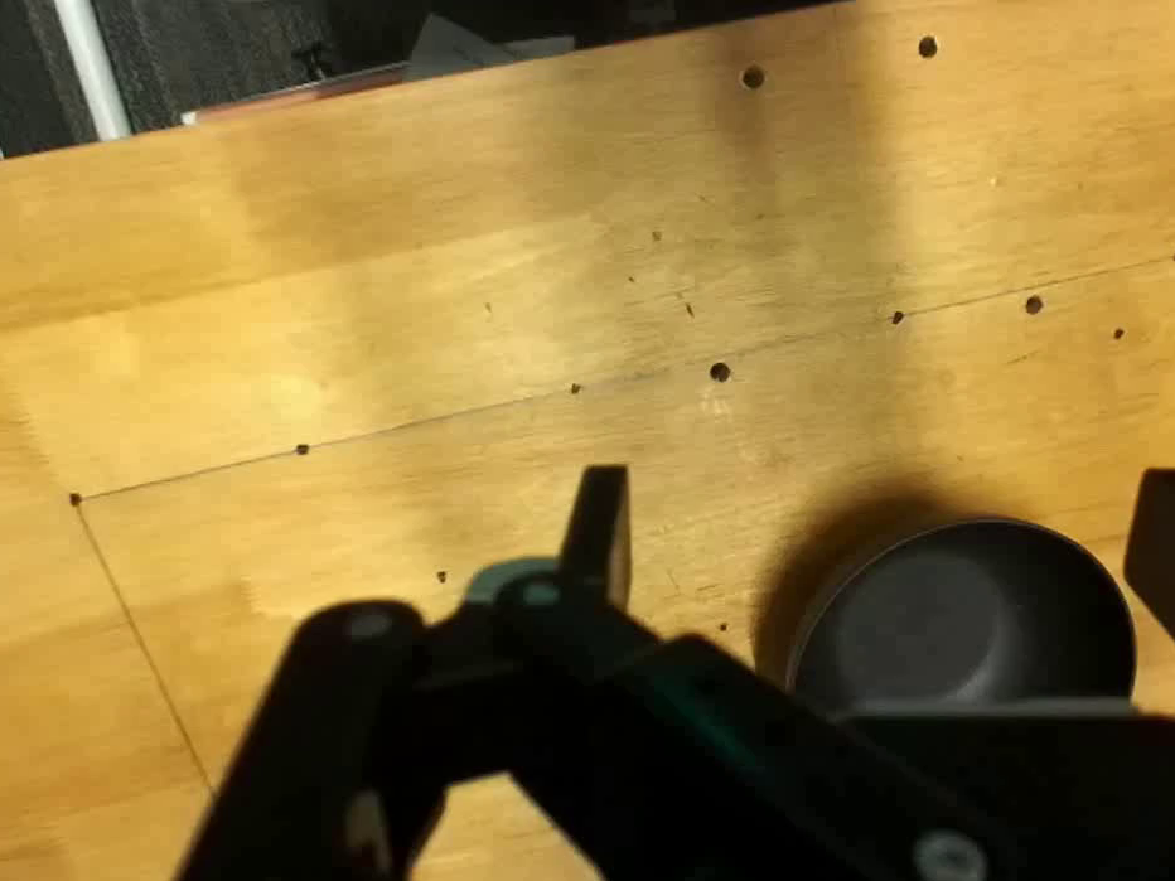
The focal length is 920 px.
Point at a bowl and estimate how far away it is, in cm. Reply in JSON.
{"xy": [1060, 619], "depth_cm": 50.6}
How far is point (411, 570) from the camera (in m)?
0.48
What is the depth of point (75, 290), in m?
0.43
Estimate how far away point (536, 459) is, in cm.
47.7
